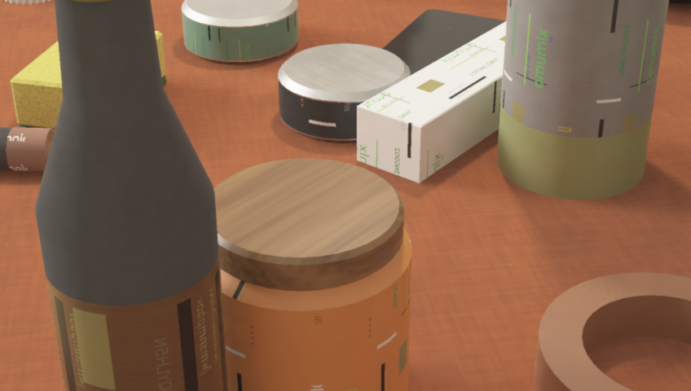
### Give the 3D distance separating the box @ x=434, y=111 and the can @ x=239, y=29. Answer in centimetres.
approximately 19.7 cm

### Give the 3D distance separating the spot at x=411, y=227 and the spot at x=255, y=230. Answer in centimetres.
approximately 21.2 cm

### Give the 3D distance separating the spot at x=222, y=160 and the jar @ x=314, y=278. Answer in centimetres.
approximately 29.3 cm

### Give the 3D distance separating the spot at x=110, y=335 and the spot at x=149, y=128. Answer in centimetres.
approximately 7.2 cm

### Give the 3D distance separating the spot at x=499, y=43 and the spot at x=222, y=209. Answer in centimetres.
approximately 36.3 cm

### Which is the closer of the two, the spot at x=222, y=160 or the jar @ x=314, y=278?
the jar @ x=314, y=278

